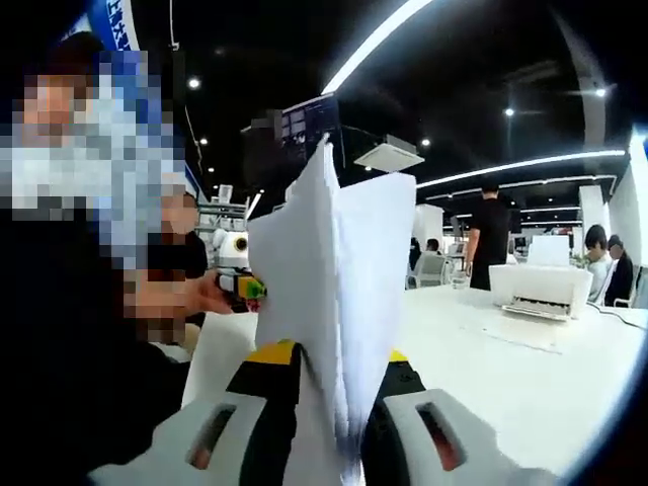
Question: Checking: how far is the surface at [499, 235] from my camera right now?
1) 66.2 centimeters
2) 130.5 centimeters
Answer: 2) 130.5 centimeters

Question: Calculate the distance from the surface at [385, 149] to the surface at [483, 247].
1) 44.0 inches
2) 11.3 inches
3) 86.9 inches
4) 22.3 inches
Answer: 3) 86.9 inches

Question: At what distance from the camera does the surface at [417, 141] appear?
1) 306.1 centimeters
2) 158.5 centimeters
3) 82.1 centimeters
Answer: 1) 306.1 centimeters

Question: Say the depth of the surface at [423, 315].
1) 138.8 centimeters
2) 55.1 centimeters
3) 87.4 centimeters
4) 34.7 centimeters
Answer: 2) 55.1 centimeters

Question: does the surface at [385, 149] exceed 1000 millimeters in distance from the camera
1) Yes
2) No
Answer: 1) Yes

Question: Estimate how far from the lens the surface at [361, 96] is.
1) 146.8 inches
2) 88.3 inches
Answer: 2) 88.3 inches

